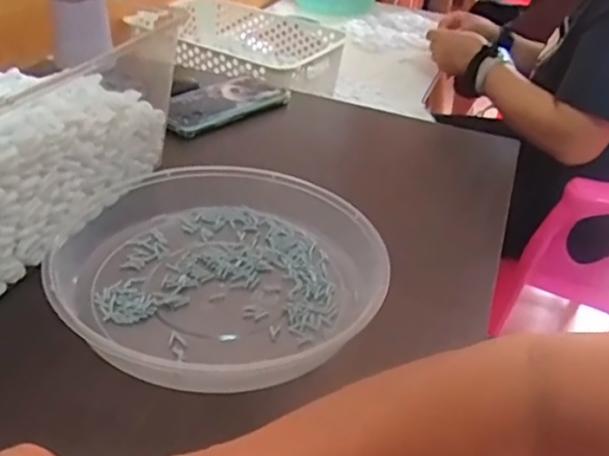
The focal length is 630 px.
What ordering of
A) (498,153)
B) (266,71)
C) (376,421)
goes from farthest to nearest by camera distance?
(266,71) > (498,153) > (376,421)

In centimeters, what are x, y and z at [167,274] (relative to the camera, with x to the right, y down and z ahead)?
(-10.3, 3.5, 47.4)

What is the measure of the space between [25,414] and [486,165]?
22.66 inches

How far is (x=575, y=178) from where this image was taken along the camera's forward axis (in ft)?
3.14

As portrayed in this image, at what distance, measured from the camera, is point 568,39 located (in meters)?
0.94

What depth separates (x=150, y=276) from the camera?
0.47 m

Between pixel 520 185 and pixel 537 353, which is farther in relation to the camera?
pixel 520 185

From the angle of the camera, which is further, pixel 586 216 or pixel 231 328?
pixel 586 216

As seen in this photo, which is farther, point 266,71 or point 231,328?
point 266,71

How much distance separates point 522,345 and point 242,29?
93.3 cm

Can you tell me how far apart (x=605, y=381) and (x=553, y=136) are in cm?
73.9

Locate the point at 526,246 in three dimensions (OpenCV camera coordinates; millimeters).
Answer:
(359, 30, 1022)

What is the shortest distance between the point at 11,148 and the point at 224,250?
17.4 cm

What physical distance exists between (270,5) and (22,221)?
1365mm

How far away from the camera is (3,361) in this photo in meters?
0.39

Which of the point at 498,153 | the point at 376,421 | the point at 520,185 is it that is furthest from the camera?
the point at 520,185

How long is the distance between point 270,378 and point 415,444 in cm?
12.2

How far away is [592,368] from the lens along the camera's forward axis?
0.990 ft

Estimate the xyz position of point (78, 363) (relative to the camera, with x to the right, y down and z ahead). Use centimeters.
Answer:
(-13.9, 8.4, 38.8)

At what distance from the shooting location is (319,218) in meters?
0.54

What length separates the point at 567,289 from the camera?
1076 mm

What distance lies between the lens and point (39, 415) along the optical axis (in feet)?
1.20

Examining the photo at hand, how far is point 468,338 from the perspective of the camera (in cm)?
88.1
